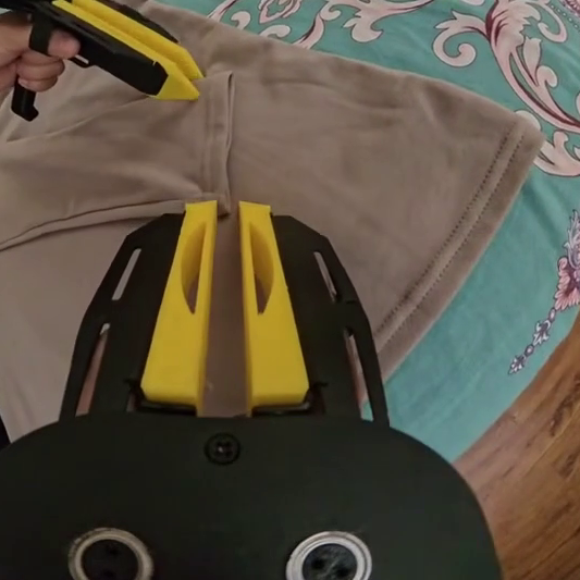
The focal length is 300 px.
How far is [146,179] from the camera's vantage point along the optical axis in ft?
0.594

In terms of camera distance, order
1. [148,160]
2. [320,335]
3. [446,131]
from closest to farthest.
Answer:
[320,335] → [446,131] → [148,160]

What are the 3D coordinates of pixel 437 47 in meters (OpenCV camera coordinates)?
(0.103, -0.138, 0.142)

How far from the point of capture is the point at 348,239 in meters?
0.154

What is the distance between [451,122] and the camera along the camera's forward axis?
0.429ft

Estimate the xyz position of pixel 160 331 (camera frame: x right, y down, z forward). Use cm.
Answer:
(-3.1, 1.1, 7.2)

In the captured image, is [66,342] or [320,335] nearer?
[320,335]

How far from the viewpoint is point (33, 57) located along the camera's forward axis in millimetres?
113

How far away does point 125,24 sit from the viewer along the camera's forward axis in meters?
0.125

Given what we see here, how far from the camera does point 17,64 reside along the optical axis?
11.5 centimetres

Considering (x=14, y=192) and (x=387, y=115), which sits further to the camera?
(x=14, y=192)

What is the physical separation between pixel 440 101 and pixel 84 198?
10.27 inches

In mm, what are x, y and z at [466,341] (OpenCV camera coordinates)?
(84, 28, 138)

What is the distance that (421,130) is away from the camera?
140 millimetres

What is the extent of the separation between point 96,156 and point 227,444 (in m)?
0.248

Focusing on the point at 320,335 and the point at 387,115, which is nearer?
the point at 320,335

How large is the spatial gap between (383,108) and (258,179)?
0.274ft

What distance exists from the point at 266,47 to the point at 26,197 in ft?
0.901

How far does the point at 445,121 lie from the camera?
5.21 inches

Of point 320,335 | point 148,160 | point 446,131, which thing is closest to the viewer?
point 320,335

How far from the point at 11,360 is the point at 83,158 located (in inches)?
8.70

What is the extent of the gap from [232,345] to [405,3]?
251 millimetres

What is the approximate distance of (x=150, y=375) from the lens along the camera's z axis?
2.52 inches
